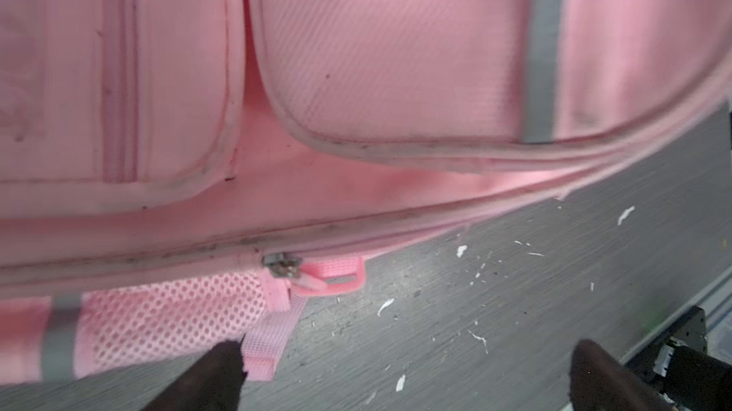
sideways offset of the grey reflective strip at x=548, y=22 from fingertips - right: 38 mm
the bag at x=174, y=106 target offset from the jaw tips - left: 76 mm, up: 52 mm, forward: 53 mm
TCP to the grey reflective strip at x=548, y=22 along tool axis - 32 mm
